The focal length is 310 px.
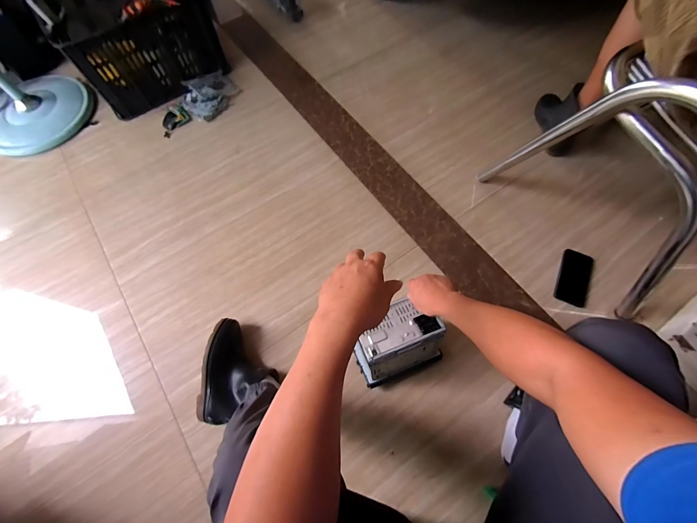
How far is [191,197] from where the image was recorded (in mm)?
1075

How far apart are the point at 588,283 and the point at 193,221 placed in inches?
49.59

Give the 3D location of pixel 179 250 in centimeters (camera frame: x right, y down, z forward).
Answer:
(-54.5, -3.5, 98.7)

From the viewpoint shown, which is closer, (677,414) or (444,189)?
(677,414)

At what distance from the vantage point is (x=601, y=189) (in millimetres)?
1027

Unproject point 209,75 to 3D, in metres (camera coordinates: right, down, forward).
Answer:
(-0.590, -0.792, 1.305)

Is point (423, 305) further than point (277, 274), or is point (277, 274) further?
point (277, 274)

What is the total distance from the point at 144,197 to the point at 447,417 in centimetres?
120.5

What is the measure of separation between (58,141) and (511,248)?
5.853 feet

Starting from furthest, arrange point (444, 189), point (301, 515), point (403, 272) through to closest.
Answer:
1. point (444, 189)
2. point (403, 272)
3. point (301, 515)

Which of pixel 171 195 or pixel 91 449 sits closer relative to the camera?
pixel 91 449

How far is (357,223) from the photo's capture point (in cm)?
99.7

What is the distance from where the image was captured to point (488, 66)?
4.212 feet

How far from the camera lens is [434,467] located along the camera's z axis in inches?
28.92

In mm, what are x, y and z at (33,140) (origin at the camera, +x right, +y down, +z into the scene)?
(-1284, -493, 1251)

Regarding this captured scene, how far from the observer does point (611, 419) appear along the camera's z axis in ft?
0.880

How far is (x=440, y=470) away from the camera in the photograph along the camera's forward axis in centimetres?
73.3

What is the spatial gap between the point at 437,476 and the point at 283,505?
2.065ft

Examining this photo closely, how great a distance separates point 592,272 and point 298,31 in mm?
1627

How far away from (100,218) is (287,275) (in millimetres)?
709

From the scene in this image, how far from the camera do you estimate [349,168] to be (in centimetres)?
109.0

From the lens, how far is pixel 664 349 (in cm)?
38.6

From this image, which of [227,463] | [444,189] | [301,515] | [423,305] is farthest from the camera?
[444,189]
